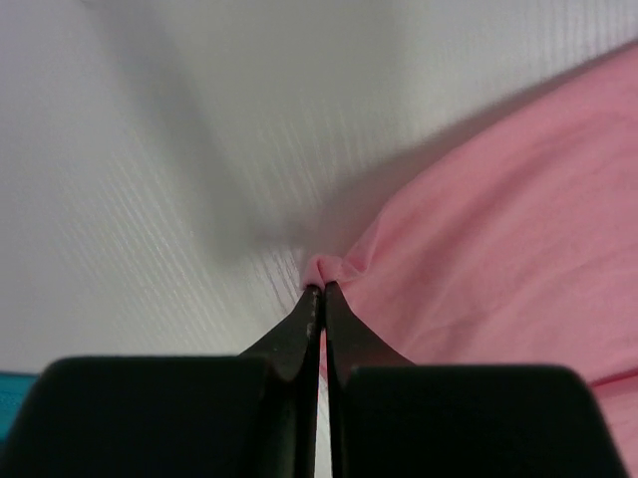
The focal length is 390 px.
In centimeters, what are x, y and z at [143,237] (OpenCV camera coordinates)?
(-7.4, -0.1, 15.8)

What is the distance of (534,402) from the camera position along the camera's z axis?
0.104ft

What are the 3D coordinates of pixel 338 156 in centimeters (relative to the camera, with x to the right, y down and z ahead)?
(0.5, -3.3, 15.5)

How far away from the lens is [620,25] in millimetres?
148

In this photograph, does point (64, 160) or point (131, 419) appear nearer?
point (131, 419)

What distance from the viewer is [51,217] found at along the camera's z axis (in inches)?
5.94

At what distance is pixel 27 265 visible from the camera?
0.157 meters

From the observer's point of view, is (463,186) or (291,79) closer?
(291,79)

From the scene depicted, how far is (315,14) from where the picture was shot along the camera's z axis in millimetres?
135

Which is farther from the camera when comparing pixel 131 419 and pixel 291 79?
pixel 291 79

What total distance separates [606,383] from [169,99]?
0.267 metres

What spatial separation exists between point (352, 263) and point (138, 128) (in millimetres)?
100

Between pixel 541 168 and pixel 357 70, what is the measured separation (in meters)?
0.089

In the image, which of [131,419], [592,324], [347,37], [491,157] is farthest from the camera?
[592,324]

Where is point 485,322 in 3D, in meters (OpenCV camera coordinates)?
(0.080, 0.040, 0.192)

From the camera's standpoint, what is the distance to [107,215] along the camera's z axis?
0.153 m

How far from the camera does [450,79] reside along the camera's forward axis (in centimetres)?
14.8

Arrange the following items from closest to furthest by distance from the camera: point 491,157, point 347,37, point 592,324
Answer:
point 347,37
point 491,157
point 592,324

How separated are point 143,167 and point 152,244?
32mm

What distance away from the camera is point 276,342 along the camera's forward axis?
9.0 centimetres

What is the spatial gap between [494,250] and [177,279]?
0.462ft

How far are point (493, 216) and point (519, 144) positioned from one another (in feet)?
0.103

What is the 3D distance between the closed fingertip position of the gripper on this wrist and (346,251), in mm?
28

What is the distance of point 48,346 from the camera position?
0.566 ft

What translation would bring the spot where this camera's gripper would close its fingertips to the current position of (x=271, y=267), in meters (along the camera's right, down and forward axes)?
(-0.021, -0.007, 0.021)

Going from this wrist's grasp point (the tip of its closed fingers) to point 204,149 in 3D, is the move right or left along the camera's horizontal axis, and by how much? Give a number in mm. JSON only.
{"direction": "left", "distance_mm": 44}

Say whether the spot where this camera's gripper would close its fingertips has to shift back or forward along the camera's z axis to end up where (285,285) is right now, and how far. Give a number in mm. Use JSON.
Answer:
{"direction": "forward", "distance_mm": 26}
